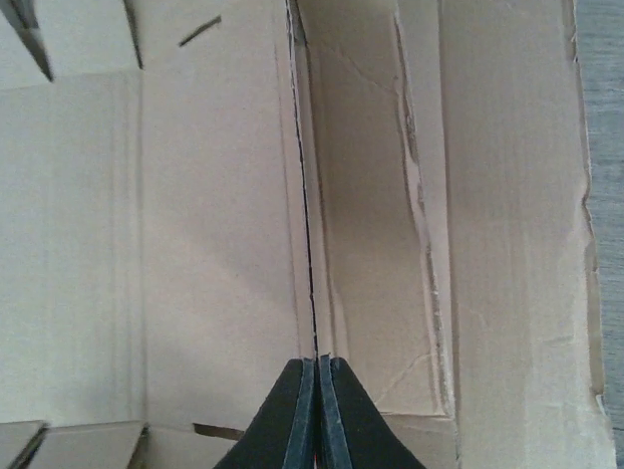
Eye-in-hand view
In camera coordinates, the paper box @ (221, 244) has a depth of 18.7 centimeters.
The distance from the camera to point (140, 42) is 20.8 centimeters.
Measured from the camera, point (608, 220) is 19.0 centimeters away.
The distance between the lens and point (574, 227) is 15.8 centimeters.
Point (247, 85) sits 19.6 centimeters from the camera.
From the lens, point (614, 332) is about 18.2 centimeters away.
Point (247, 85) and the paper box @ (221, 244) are 8.0 centimeters apart.
